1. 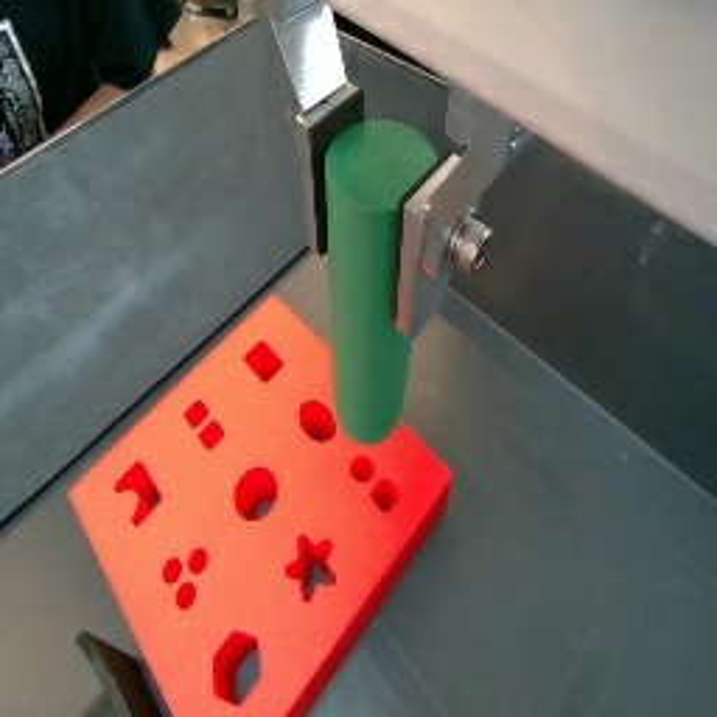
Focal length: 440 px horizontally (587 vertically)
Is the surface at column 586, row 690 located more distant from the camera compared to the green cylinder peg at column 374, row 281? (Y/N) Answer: Y
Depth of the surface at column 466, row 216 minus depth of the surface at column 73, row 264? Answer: -330 millimeters
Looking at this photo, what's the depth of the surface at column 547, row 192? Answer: 365 millimeters
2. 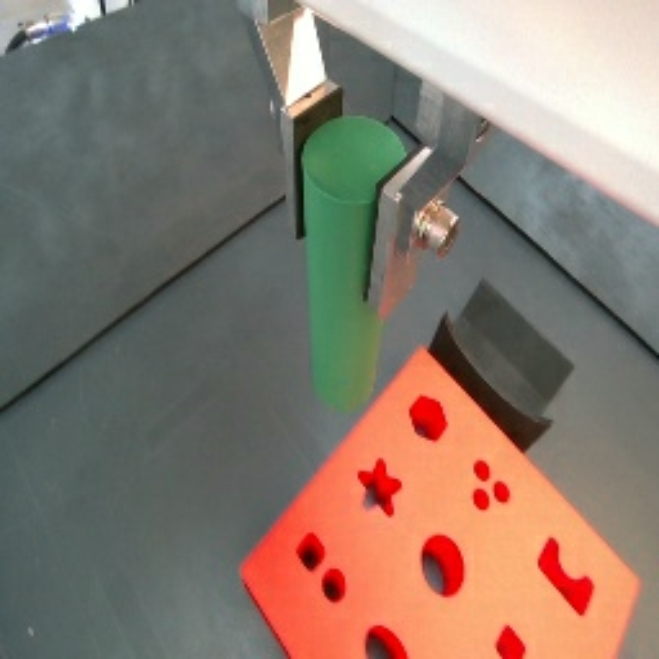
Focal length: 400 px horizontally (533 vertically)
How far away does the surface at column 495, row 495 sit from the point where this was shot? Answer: 355 millimeters
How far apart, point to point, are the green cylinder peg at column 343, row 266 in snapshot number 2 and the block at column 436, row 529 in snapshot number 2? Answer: 241 millimeters
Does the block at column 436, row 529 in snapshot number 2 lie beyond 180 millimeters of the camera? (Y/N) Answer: Y
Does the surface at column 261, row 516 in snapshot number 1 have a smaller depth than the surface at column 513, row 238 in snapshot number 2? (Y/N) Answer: Y
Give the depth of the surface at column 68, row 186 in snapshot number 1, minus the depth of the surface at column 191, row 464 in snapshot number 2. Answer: 61 millimeters
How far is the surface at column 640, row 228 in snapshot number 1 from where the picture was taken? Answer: 323 millimeters
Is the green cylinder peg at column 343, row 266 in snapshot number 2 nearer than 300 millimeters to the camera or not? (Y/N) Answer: Y
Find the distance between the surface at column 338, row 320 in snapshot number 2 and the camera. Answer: 166 millimeters
